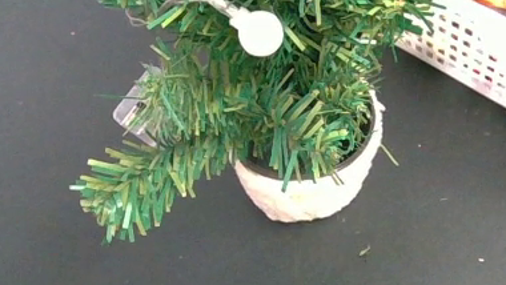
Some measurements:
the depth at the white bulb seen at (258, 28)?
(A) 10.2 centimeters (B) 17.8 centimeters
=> B
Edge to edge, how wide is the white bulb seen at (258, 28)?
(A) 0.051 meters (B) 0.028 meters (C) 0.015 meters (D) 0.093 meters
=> C
